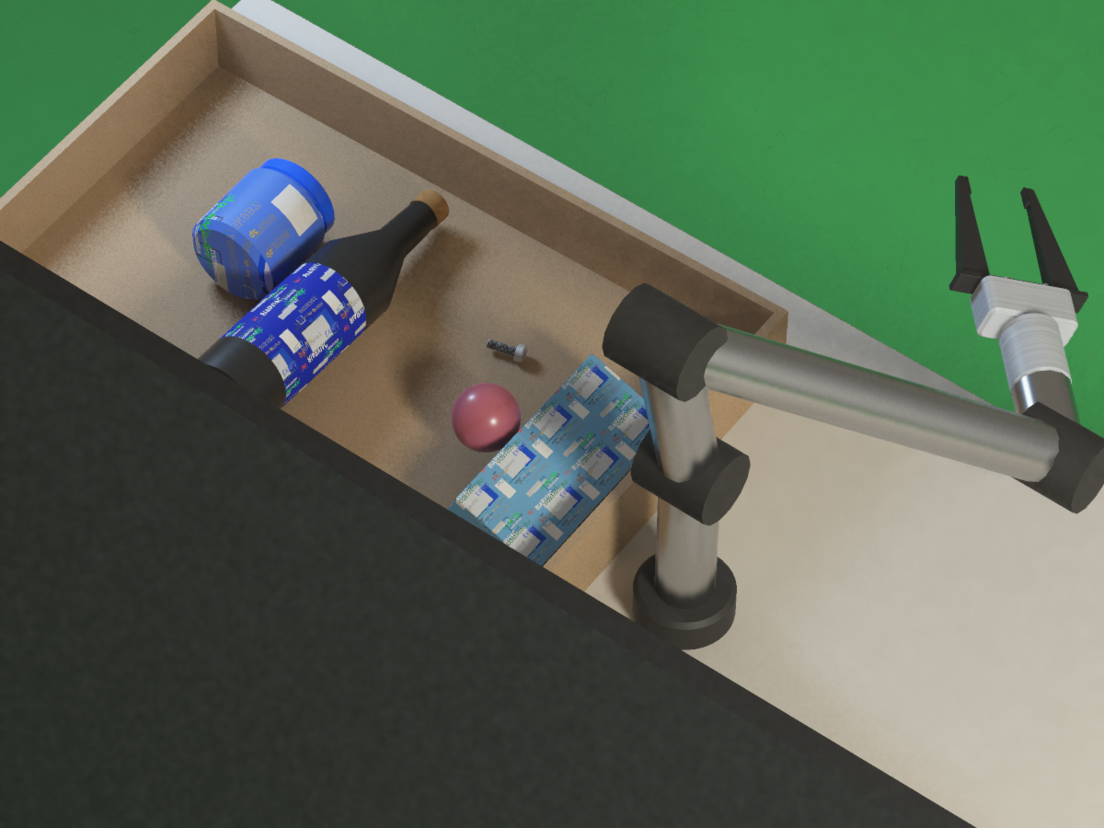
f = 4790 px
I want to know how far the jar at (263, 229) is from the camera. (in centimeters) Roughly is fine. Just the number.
397
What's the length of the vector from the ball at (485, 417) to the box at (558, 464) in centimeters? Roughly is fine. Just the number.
7
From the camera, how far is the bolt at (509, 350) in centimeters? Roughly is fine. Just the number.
398
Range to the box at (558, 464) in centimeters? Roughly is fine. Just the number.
385
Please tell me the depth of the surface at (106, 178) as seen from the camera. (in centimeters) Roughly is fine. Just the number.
411
